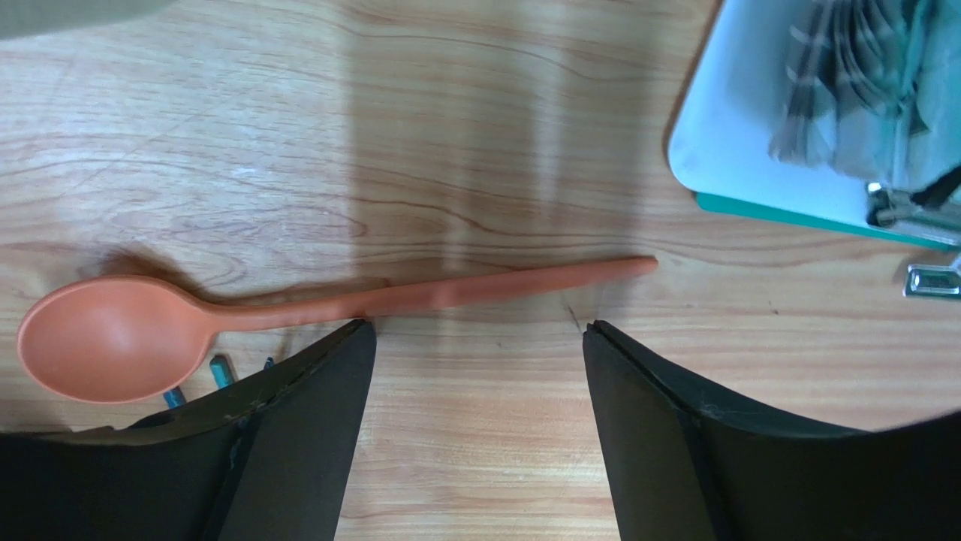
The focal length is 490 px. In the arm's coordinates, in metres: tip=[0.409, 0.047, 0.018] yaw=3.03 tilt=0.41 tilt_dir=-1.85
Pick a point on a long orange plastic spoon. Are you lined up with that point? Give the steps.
Long orange plastic spoon: pixel (338, 301)
Where the gripper would land: (471, 319)
Offset right in the picture ≈ -0.039 m
Offset up in the picture ≈ 0.009 m
Picture right, in the arm's axes = (cos(yaw), sin(yaw)) = (cos(3.03), sin(3.03)) = (-0.994, 0.111)
Picture up, in the arm's axes = (-sin(yaw), cos(yaw)) = (-0.111, -0.994)
Move = offset right * picture right + offset up * picture up = -0.039 * (-0.994, 0.111) + 0.009 * (-0.111, -0.994) = (0.038, -0.013) m
Target = tip + move = (0.409, 0.047) + (0.038, -0.013) = (0.447, 0.034) m
Distance to move = sqrt(0.038^2 + (-0.013)^2) = 0.040 m
Lined up (within 0.02 m)? 0.040 >= 0.02, so no
